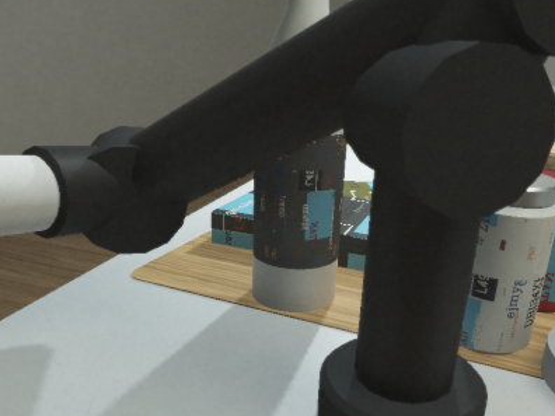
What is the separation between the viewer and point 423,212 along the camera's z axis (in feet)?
0.828

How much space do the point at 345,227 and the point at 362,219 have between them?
0.038 metres

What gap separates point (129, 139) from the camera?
393 mm

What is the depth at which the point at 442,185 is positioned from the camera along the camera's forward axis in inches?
9.11

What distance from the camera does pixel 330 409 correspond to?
294mm

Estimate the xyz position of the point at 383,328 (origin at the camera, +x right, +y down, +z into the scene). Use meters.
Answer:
(0.056, 0.064, 0.279)

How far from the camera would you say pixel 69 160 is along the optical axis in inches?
13.99

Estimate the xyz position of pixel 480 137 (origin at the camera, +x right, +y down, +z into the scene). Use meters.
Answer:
(0.088, -0.031, 0.228)

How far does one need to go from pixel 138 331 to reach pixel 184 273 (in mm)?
108

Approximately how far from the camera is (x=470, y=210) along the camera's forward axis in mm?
238

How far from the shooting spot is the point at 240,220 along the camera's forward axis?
0.582m

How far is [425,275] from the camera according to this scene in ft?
0.855

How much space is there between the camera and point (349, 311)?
17.93 inches

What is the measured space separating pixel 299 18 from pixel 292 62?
0.122 metres

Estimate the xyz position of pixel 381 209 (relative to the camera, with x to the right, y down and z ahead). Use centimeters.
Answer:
(5.3, 0.1, 26.8)
